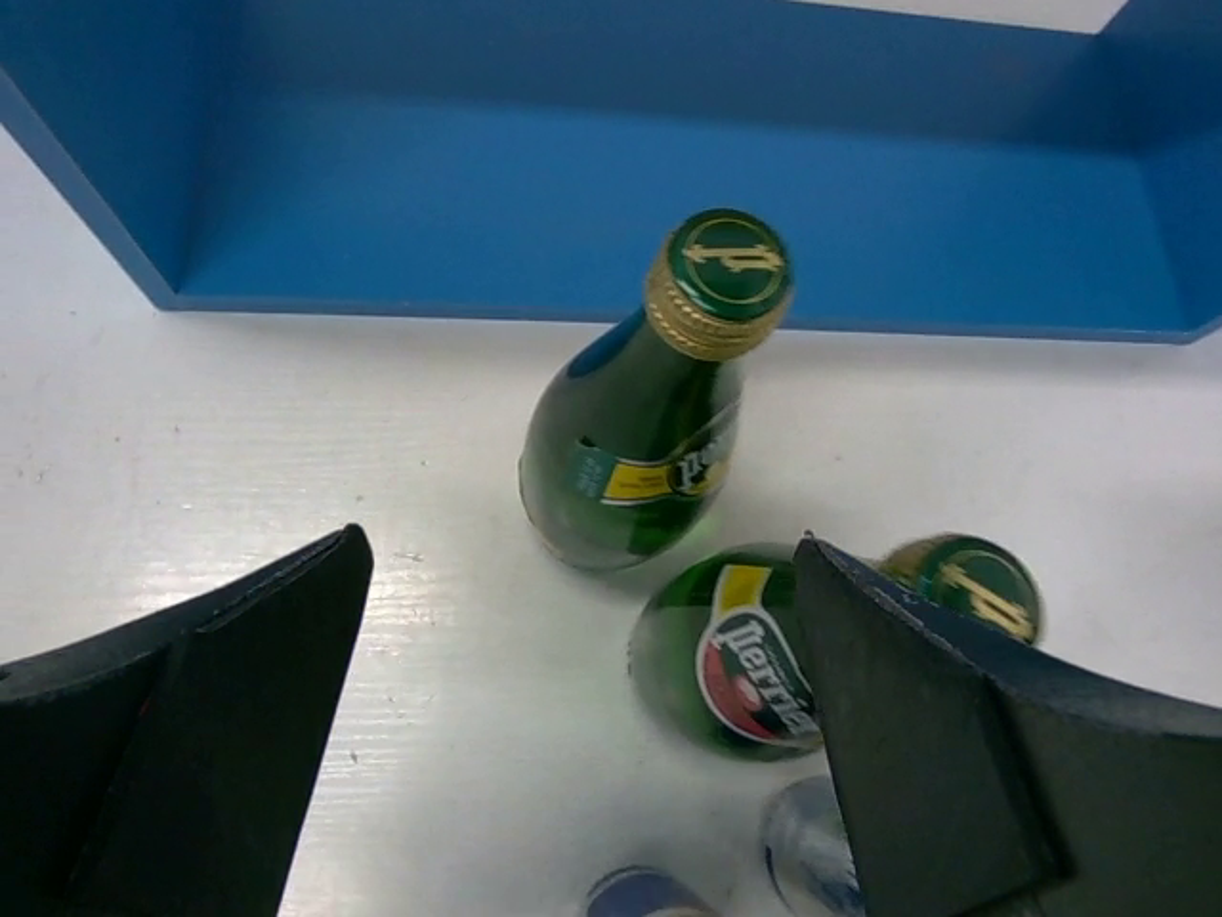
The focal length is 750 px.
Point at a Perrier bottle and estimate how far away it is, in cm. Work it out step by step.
Location: (634, 425)
Endpoints: (592, 344), (733, 439)
Size in the image = sqrt((733 - 592)^2 + (439 - 344)^2) = 170 px
Real size ≈ 4.5 cm
Depth = focal length * real size / size in the image = 750 * 4.5 / 170 = 19.9 cm
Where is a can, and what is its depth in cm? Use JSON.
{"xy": [634, 889], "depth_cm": 25.3}
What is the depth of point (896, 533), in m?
0.34
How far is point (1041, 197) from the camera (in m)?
0.40
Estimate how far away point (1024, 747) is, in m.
0.07
